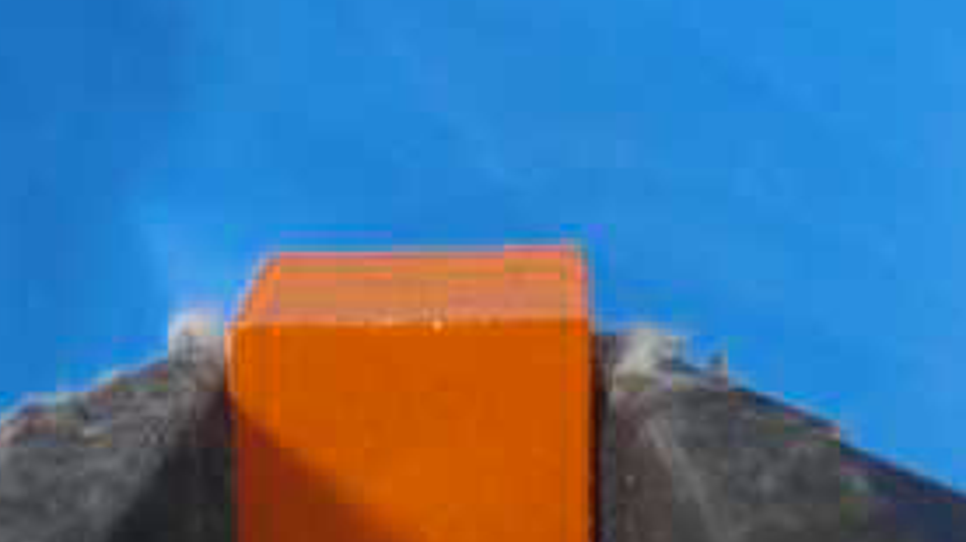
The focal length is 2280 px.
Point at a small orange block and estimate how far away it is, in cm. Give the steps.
Location: (404, 386)
Edge pixels: (240, 460), (590, 455)
Span in pixels = sqrt((590 - 240)^2 + (460 - 455)^2) = 350 px
Real span: about 2.4 cm
Depth = focal length * real span / span in pixels = 2280 * 2.4 / 350 = 15.6 cm
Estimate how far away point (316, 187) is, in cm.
37.8
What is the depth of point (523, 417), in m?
0.153
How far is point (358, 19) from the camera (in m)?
0.376
